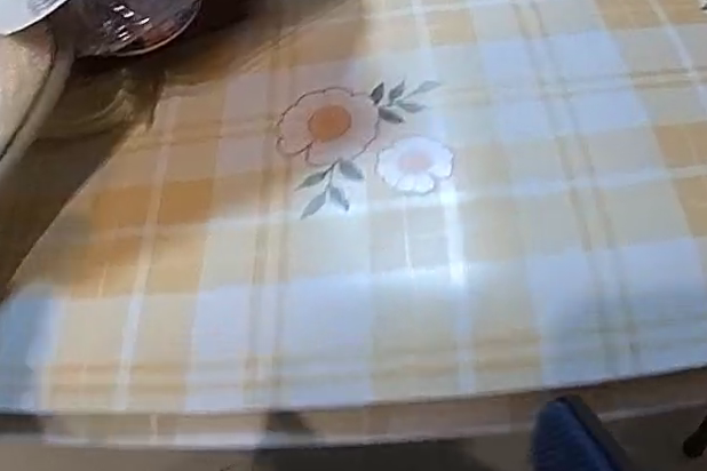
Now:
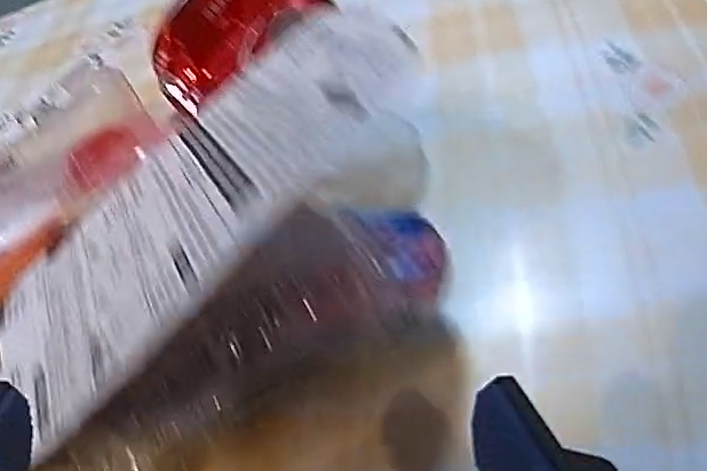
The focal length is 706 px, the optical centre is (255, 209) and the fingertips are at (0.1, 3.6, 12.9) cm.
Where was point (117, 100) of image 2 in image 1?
out of view
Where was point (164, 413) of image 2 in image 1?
[144, 1]
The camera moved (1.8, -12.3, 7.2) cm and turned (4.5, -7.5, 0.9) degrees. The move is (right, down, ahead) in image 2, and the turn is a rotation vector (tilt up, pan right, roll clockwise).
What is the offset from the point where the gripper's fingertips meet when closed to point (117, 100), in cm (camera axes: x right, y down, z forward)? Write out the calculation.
In image 1: out of view, so can't triangulate
Depth by eye ≈ 32.3 cm
Right of the camera ≈ -6.5 cm
Down from the camera ≈ -5.1 cm
From the fingertips = (right, down, depth) − fingertips = (-6.5, -5.1, 32.3) − (0.1, 3.6, 12.9) = (-6.6, -8.7, 19.4) cm
Would the fingertips close on that exact spot? no
